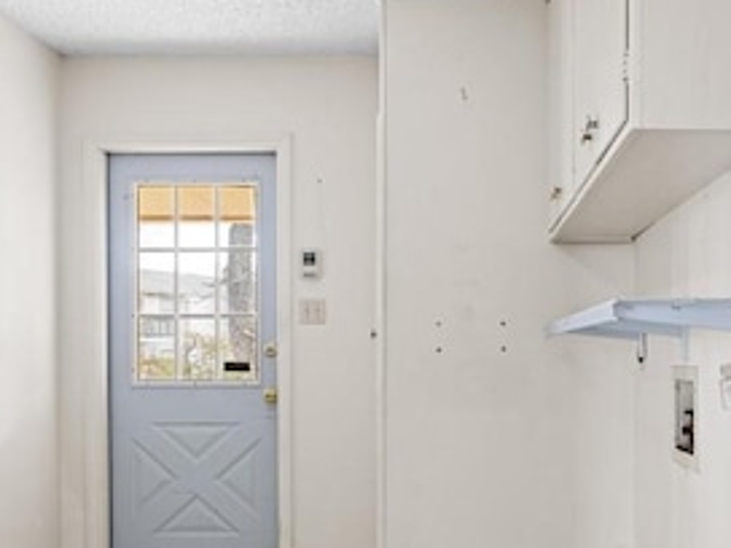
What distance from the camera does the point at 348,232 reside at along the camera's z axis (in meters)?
4.07

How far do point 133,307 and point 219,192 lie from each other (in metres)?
0.65

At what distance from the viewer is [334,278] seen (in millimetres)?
4063

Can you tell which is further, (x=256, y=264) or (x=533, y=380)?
(x=256, y=264)

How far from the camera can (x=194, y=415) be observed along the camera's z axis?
13.9ft

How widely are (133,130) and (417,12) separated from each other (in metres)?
1.51

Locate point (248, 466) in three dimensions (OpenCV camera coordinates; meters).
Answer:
(-0.51, 0.87, 4.18)

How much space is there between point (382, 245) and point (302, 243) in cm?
82

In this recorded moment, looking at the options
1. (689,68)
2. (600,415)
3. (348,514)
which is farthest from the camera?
(348,514)

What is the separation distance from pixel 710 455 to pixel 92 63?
3272 mm

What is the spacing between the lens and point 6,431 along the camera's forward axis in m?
3.73

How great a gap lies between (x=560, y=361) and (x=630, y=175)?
4.24ft

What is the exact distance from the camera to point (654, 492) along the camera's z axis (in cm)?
278

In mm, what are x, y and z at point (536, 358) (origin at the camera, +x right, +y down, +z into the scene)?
(627, 311, 3269)

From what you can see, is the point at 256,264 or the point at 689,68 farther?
the point at 256,264

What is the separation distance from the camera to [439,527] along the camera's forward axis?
10.7ft

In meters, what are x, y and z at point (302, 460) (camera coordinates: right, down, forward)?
(-0.26, 0.82, 4.01)

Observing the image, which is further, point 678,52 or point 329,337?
point 329,337

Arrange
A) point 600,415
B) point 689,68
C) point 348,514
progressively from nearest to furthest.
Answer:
1. point 689,68
2. point 600,415
3. point 348,514

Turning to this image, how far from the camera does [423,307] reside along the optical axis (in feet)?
10.9

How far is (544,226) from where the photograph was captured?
328 centimetres

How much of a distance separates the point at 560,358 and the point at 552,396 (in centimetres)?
14

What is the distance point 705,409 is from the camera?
7.04 feet
